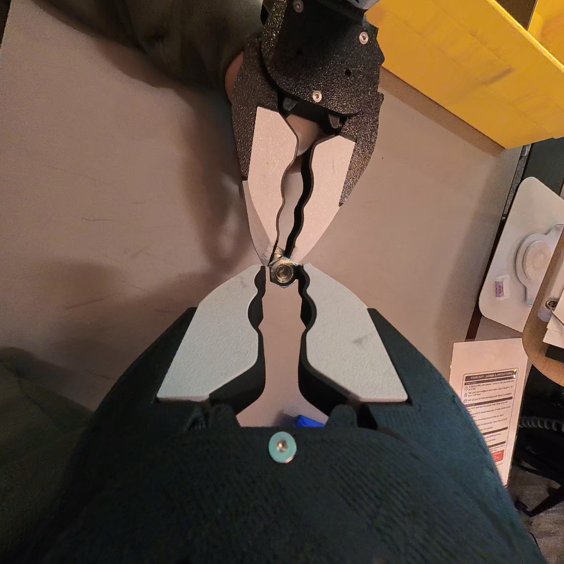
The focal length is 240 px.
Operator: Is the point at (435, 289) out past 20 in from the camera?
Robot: nope
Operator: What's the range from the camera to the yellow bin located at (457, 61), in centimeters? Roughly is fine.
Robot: Maybe 24 cm.
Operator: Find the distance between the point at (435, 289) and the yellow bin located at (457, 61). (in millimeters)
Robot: 256 mm or so.
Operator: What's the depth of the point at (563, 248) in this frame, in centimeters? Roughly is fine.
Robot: Around 26 cm.
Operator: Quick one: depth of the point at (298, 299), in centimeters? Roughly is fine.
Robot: It's roughly 28 cm from the lens.
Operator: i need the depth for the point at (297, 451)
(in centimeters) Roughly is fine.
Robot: Looks like 5 cm.
